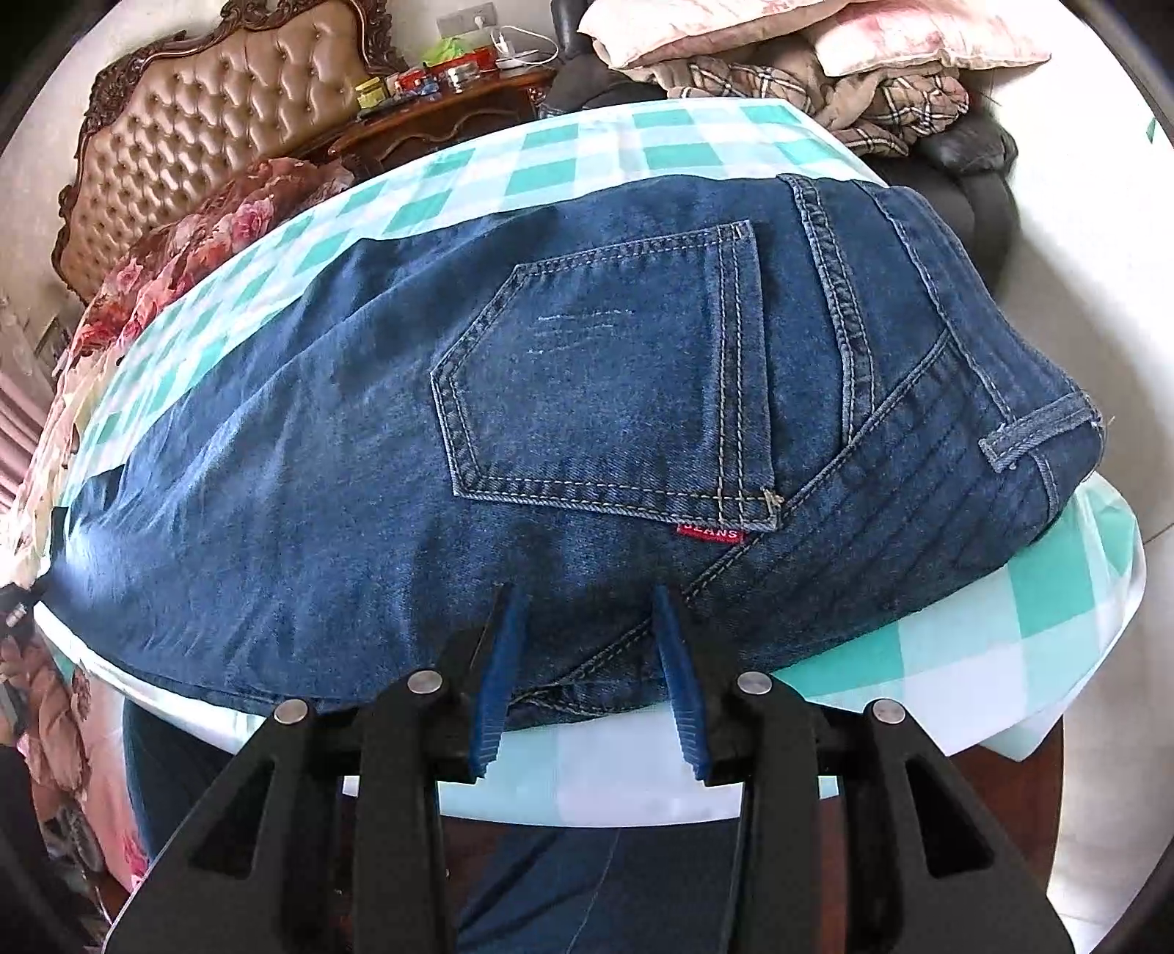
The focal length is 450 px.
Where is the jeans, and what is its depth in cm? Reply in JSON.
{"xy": [768, 398], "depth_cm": 13.9}
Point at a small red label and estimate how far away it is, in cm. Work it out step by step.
Position in the image: (695, 531)
Edge pixels: (676, 530), (744, 538)
Apparent span = √((744 - 676)² + (538 - 530)²) = 68 px
True span ≈ 2.0 cm
Depth = focal length × true span / apparent span = 450 × 2.0 / 68 = 13.2 cm
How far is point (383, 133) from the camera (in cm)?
75.5
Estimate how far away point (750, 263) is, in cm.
15.6
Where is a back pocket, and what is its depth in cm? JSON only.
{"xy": [609, 379], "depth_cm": 15.9}
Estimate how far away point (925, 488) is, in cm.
11.6
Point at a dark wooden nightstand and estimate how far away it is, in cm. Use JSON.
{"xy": [385, 140], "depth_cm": 77.1}
